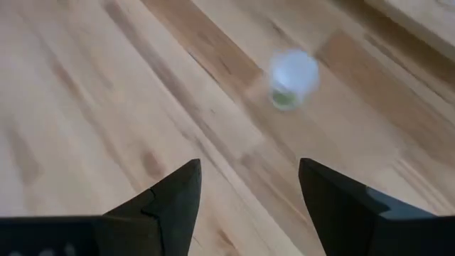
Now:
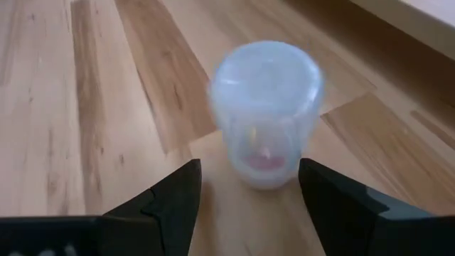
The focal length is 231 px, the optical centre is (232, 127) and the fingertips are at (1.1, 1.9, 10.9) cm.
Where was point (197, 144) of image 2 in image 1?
[250, 92]
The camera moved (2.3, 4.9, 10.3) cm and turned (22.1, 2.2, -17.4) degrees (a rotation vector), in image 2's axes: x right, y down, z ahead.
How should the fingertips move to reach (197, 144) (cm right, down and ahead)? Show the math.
Match in image 1: (250, 92)
Lens distortion: small
With the camera's turn undone = (250, 92) rotated by (-22.1, -2.2, 17.4) degrees = (237, 187)
Shift in y = 187 - 144 = 43 px
Pixels from centre = 187 - 127 = 60 px
Depth = (focal length * move down - pixels from centre * move ahead) / shift = (231 * 4.9 - 60 * 10.3) / 43 = (1131.9 - 618) / 43 = 513.9 / 43 = 12.0 cm
Right of the camera = (x - centre x) * depth / focal length = (197 - 232) * 12.0 / 231 = -1.8 cm
Down from the camera = (y - centre y) * depth / focal length = (144 - 127) * 12.0 / 231 = 0.9 cm
From the fingertips = (right, down, depth) - fingertips = (-1.8, 0.9, 12.0) - (1.1, 1.9, 10.9) = (-2.9, -1.0, 1.1) cm
Between the fingers? maybe
